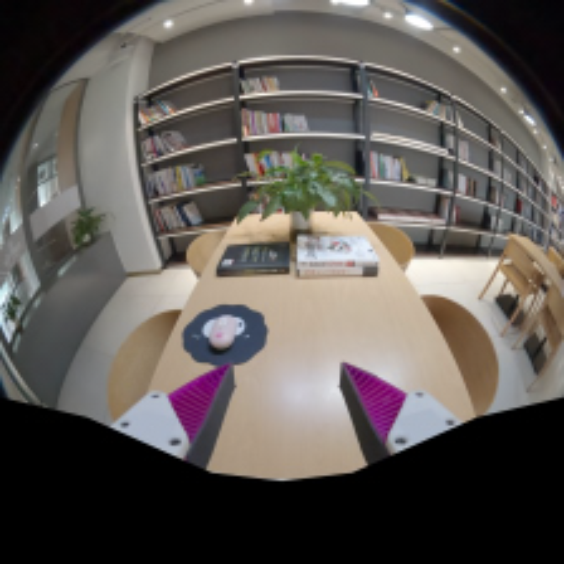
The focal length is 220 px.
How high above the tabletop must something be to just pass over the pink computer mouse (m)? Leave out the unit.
0.038
